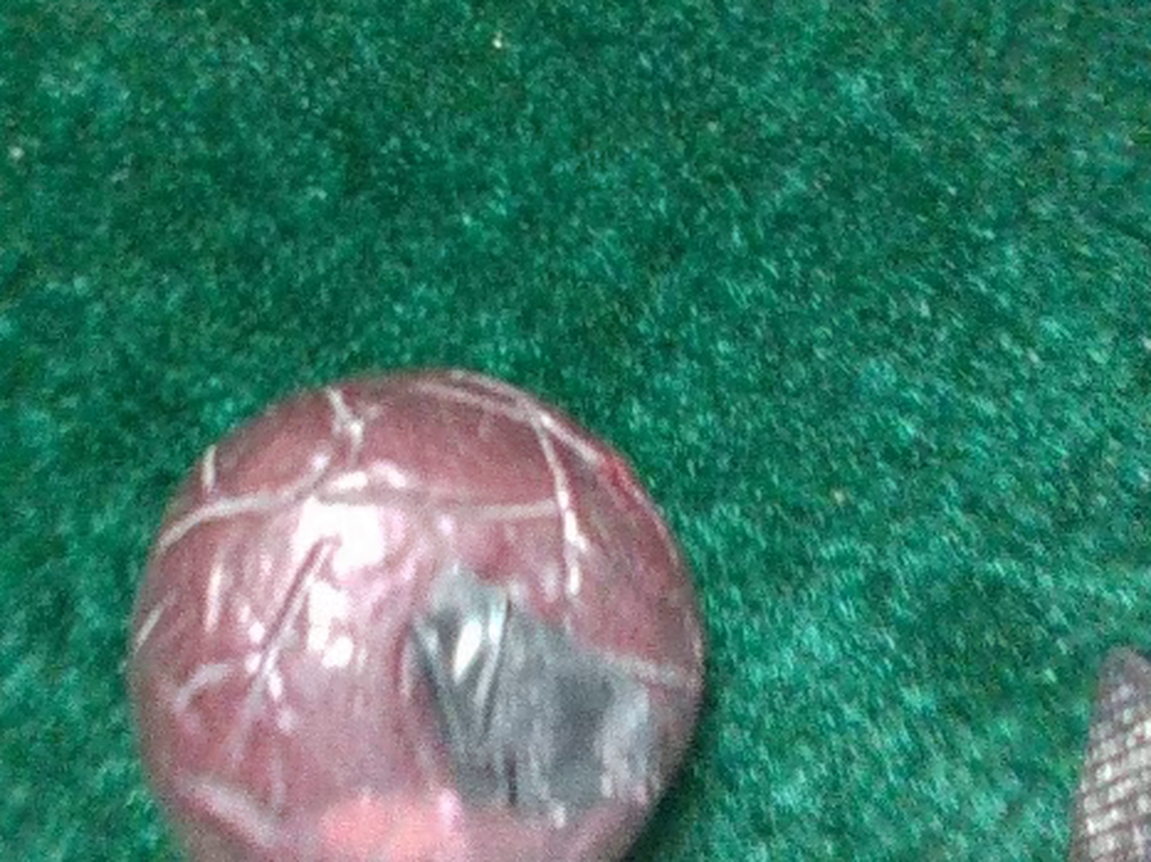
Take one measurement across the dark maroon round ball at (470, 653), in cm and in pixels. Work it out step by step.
Physical size ≈ 5.6 cm
Opposite edges: (138, 720), (695, 608)
Size in pixels = √((695 - 138)² + (720 - 608)²) = 568 px
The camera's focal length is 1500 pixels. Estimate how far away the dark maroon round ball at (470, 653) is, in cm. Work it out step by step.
Depth = focal length · physical size / size in pixels = 1500 · 5.6 / 568 = 14.8 cm
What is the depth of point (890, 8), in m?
0.196
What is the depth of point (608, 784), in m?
0.143
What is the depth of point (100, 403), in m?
0.190
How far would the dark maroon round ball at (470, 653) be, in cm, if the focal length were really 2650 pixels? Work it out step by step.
Depth = focal length · physical size / size in pixels = 2650 · 5.6 / 568 = 26.1 cm
